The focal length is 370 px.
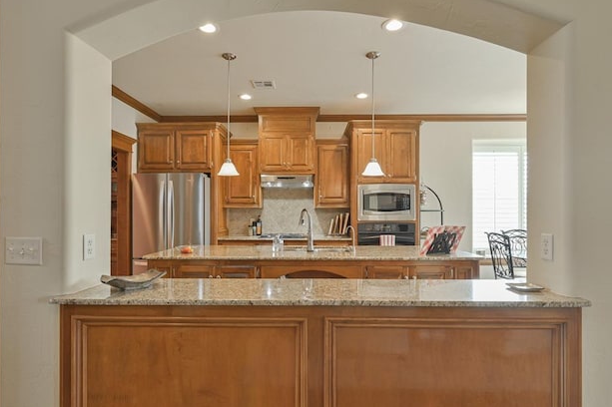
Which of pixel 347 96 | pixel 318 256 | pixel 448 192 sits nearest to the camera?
pixel 318 256

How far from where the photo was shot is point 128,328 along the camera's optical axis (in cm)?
145

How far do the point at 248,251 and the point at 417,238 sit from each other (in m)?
2.55

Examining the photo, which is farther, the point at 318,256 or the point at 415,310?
the point at 318,256

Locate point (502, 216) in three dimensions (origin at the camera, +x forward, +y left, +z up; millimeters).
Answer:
(5597, -2923, -199)

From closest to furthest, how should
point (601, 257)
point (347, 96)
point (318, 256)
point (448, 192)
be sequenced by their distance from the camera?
point (601, 257) → point (318, 256) → point (347, 96) → point (448, 192)

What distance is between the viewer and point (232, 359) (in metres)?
1.45

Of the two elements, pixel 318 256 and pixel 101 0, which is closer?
pixel 101 0

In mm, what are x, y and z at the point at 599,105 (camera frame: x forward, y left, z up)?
(1400, -1091, 366)

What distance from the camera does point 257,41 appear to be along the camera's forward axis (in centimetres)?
305

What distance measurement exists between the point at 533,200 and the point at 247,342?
4.38 ft

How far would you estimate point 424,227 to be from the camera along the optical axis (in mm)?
5560

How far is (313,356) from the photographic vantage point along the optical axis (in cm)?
143

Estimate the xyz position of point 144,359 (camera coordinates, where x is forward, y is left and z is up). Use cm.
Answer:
(146, 63, -61)

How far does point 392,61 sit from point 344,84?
2.41ft

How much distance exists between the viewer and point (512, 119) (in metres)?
5.48

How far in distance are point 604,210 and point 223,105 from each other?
4334mm

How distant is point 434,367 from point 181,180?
3.85m

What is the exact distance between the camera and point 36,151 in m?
1.46

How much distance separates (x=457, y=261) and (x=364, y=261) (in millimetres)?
729

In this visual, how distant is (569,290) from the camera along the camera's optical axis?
1.43 metres

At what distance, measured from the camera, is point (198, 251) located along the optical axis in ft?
10.8

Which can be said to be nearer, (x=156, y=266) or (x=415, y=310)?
(x=415, y=310)
